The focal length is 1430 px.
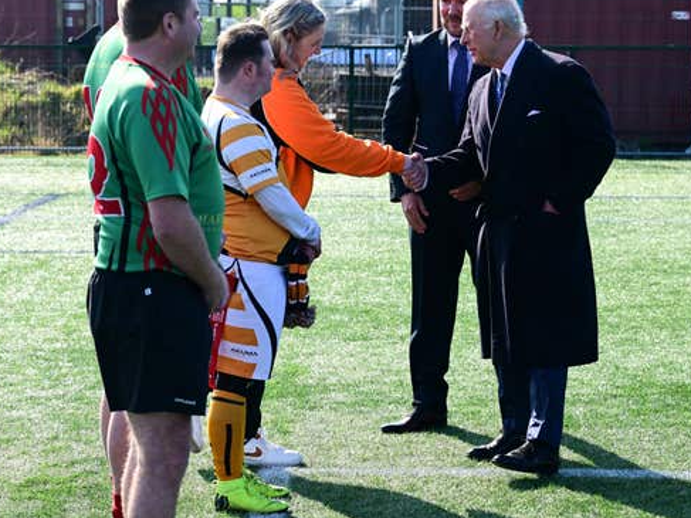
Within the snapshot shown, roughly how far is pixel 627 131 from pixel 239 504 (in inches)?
764

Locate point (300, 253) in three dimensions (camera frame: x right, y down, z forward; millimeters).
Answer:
(-164, -21, 5166)

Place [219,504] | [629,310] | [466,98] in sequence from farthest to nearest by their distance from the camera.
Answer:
[629,310] → [466,98] → [219,504]

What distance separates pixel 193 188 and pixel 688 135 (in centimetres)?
2055

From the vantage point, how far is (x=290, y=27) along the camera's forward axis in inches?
204

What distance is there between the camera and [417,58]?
20.7 feet

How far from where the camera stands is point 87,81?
4.88 metres

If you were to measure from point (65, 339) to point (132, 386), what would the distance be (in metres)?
4.28

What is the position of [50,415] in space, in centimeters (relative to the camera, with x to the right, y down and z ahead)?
(-131, 69, 634)

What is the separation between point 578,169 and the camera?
5.41 metres

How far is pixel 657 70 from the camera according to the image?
23.3 m

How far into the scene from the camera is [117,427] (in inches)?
170

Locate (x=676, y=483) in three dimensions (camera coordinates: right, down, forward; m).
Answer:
(1.24, 0.84, 5.37)

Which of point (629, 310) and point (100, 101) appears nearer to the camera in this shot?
point (100, 101)

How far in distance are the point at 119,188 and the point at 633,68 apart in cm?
2052

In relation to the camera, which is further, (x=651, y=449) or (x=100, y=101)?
(x=651, y=449)

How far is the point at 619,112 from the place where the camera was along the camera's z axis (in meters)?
23.6

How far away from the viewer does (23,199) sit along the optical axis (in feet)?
49.0

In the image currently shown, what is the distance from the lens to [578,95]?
5.38 m

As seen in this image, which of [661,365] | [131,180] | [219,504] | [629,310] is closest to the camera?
[131,180]

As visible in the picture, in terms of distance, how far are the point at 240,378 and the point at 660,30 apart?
67.1ft

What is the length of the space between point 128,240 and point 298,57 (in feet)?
5.58

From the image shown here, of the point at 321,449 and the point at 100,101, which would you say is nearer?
the point at 100,101
